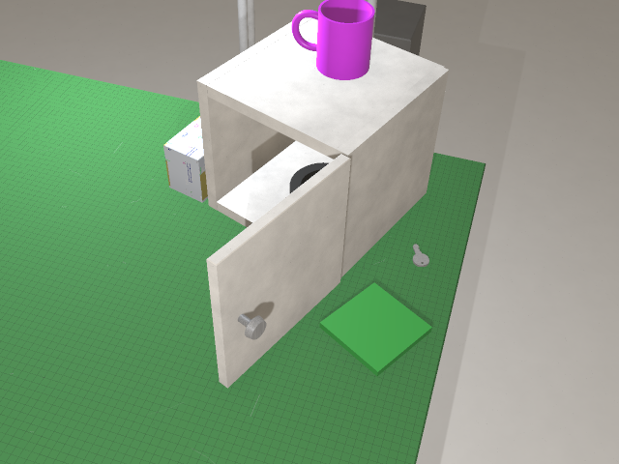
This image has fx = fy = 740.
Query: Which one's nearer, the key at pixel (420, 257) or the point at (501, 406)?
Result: The key at pixel (420, 257).
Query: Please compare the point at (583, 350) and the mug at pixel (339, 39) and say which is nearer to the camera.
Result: The mug at pixel (339, 39).
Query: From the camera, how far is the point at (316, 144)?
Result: Approximately 89.1 centimeters.
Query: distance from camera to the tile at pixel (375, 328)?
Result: Approximately 95.4 centimeters.
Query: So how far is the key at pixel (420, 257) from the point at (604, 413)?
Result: Approximately 89.2 centimeters.
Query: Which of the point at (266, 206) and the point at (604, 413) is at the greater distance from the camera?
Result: The point at (604, 413).
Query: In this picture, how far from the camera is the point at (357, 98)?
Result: Approximately 94.9 centimeters.
